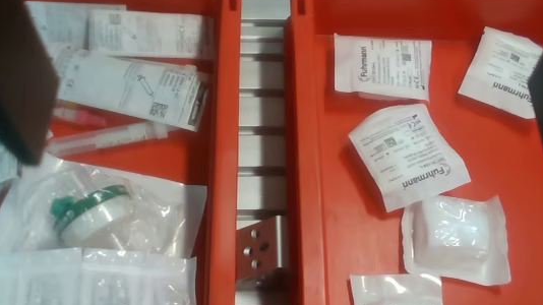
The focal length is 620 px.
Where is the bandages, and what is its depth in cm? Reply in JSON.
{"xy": [408, 156], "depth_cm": 49.6}
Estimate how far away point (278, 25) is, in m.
0.591
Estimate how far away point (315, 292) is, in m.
0.392
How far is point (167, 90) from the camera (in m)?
0.512
